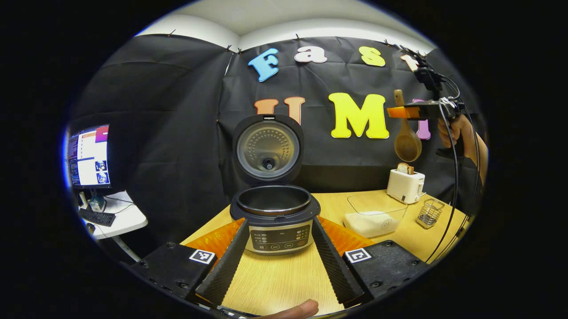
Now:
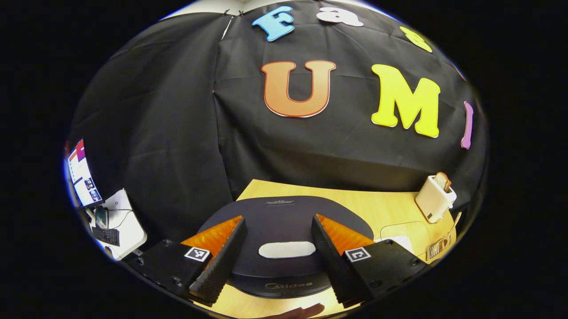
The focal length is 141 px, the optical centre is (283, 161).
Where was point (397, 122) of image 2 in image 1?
[351, 133]
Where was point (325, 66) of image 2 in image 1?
[298, 101]
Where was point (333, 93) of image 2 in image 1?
[303, 120]
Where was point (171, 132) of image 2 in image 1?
[182, 148]
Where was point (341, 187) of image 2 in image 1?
[316, 190]
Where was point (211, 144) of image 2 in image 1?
[212, 162]
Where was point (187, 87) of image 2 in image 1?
[198, 114]
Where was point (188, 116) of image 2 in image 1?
[197, 137]
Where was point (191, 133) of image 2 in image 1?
[197, 151]
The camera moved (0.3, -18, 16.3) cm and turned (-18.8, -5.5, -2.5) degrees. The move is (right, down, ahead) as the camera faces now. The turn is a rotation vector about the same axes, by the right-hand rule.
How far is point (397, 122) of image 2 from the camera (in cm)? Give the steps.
In image 1: (351, 133)
Lens distortion: too large to triangulate
Estimated depth ≈ 37.0 cm
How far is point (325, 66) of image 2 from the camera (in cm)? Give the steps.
In image 1: (298, 101)
Lens distortion: too large to triangulate
Estimated depth ≈ 39.7 cm
